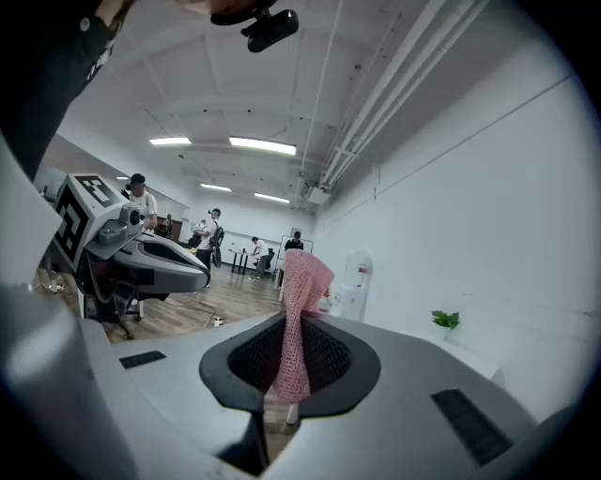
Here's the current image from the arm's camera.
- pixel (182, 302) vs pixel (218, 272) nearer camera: pixel (182, 302)
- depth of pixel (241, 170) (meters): 4.26
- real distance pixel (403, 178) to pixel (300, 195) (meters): 3.63
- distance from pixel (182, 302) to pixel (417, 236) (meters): 3.13
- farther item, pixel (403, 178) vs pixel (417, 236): pixel (403, 178)
